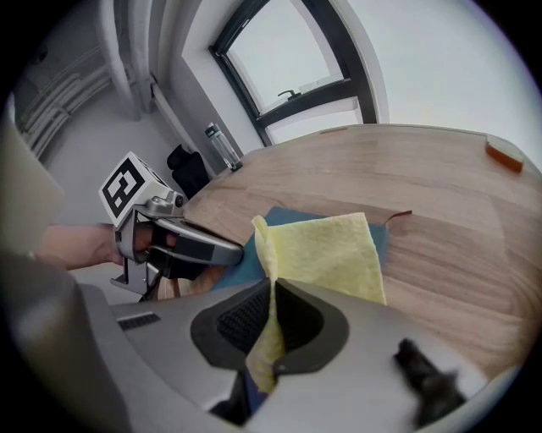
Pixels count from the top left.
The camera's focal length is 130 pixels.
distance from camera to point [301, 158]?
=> 13.2 inches
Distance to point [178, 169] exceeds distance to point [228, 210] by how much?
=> 34.6 inches
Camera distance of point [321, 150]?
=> 12.5 inches
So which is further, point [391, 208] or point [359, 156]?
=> point [359, 156]
